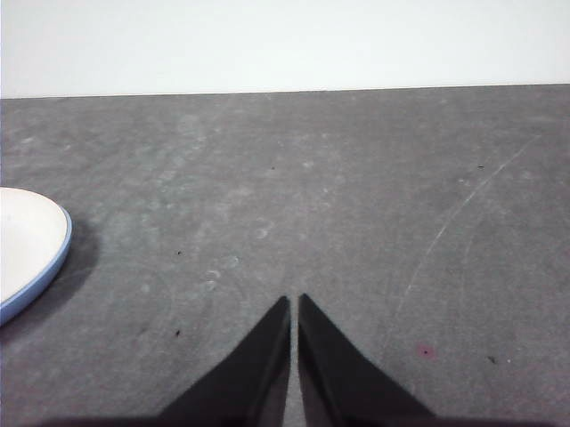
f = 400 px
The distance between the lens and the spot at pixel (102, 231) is 371 millimeters.
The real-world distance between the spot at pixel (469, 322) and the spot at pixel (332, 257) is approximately 109 millimeters.
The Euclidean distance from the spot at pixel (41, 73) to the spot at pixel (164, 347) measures 673 millimeters.
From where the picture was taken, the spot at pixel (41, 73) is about 715 millimeters away.
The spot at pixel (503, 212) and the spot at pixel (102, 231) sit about 365 millimeters from each other.
